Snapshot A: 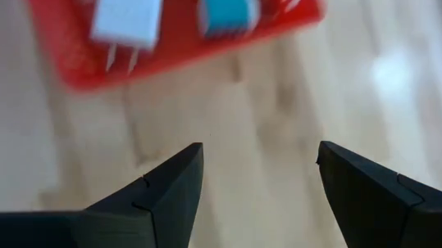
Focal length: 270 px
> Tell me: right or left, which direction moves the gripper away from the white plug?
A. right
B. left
A
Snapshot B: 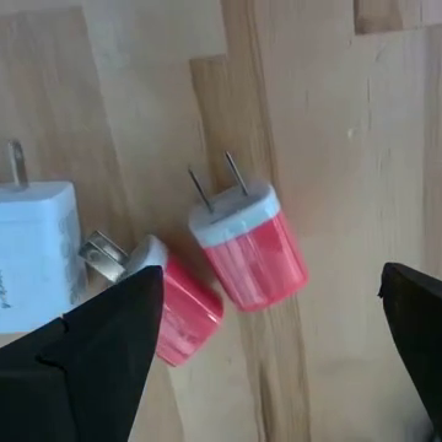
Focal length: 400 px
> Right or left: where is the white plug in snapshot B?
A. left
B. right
A
